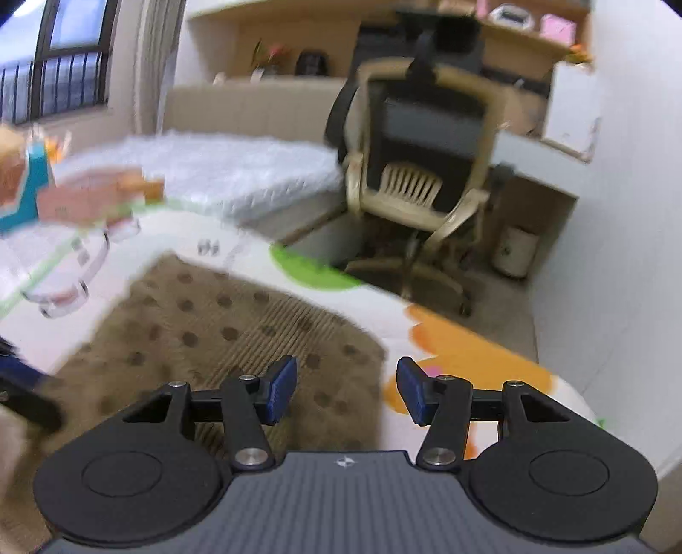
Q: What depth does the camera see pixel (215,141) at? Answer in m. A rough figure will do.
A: 1.23 metres.
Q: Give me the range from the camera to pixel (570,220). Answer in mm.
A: 1146 millimetres.
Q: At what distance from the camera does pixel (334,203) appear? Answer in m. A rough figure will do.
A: 1.05 metres.
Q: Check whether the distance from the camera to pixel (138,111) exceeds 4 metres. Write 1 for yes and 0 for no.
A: 0
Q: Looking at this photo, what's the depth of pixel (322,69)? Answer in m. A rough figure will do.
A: 1.60 metres.
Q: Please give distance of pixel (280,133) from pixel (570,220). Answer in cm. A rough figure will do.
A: 140 centimetres.
